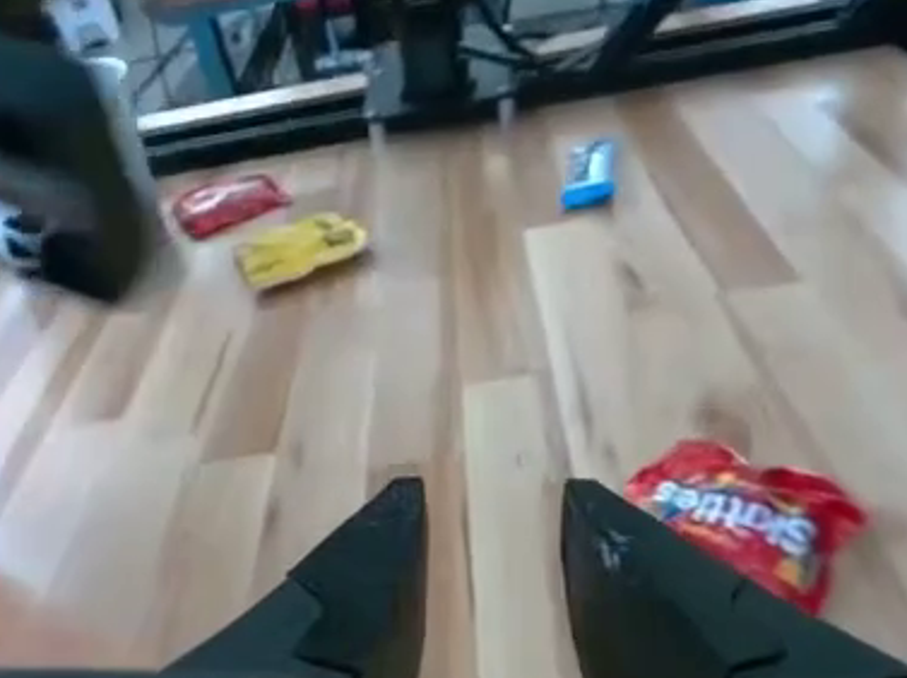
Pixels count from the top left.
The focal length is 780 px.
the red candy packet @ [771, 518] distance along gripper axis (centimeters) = 14.0
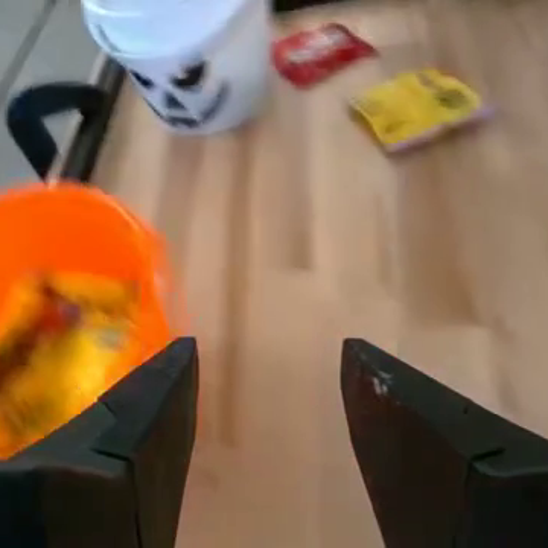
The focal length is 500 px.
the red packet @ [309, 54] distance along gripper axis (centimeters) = 38.2
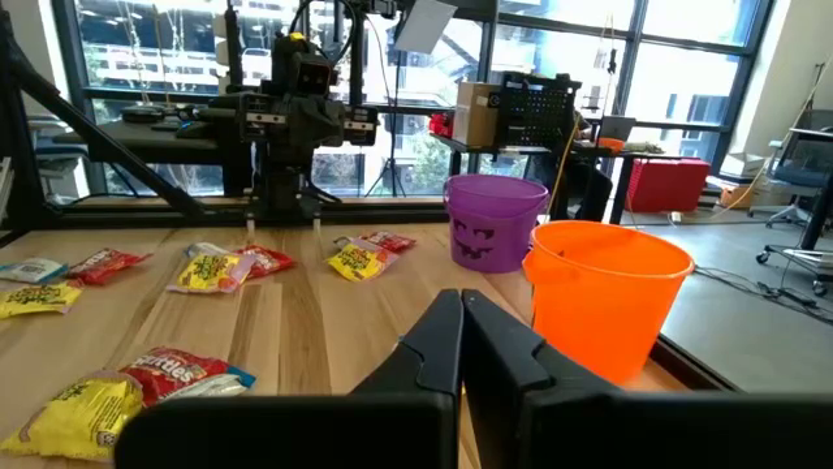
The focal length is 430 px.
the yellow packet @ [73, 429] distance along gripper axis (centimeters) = 11.3
